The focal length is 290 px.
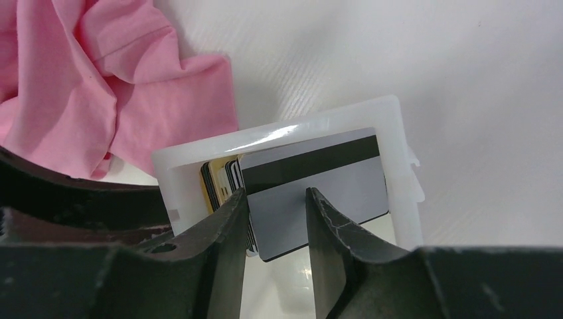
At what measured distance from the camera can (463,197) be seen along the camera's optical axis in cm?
17.8

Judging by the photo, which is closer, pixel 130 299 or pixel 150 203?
pixel 130 299

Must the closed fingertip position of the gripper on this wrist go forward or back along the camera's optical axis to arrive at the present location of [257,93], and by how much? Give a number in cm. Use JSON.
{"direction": "forward", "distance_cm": 5.5}

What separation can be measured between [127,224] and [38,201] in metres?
0.05

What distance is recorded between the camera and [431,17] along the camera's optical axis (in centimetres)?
16.3

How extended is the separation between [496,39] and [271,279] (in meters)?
0.22

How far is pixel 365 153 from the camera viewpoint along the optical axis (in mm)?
159

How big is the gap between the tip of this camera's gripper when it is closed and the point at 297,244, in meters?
0.03

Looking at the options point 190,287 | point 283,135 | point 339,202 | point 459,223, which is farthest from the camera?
point 459,223

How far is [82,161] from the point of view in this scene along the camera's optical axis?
0.23 meters

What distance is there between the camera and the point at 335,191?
0.16 m

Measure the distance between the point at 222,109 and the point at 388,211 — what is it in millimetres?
133

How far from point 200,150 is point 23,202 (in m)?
0.09

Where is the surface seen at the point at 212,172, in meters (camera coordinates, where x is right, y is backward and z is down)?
(-0.037, -0.158, 0.006)

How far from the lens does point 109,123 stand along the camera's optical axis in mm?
236

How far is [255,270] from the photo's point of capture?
0.24 meters

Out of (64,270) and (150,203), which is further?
(150,203)

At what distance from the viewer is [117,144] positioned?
0.24 metres

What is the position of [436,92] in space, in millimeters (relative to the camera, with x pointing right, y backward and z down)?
(93, -170, -41)

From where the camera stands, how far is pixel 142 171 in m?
0.25

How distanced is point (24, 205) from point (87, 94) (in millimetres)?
125

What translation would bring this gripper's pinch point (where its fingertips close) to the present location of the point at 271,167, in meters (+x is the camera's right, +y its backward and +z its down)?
(-0.003, 0.000, -0.013)

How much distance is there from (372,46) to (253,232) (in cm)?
13.1

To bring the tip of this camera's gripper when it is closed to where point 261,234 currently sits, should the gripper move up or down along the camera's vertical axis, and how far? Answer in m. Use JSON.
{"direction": "down", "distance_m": 0.023}

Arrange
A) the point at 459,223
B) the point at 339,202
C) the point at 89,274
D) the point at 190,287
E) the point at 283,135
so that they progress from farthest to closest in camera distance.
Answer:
the point at 459,223
the point at 339,202
the point at 283,135
the point at 190,287
the point at 89,274

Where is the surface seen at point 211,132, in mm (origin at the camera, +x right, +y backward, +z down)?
(-52, -219, -21)

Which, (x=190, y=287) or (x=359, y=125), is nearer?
(x=190, y=287)
